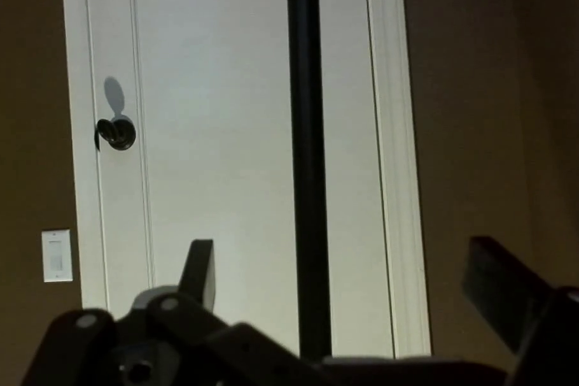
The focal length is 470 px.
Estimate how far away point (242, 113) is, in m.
0.936
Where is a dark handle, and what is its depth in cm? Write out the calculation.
Pixel: (115, 130)
Endpoints: (95, 134), (135, 134)
Size in the image = 135 − 95 = 40 px
Real size ≈ 8.4 cm
Depth = focal length × real size ÷ size in the image = 470 × 8.4 ÷ 40 = 98.7 cm
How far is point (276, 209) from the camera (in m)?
0.918
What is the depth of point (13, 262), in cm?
108.8
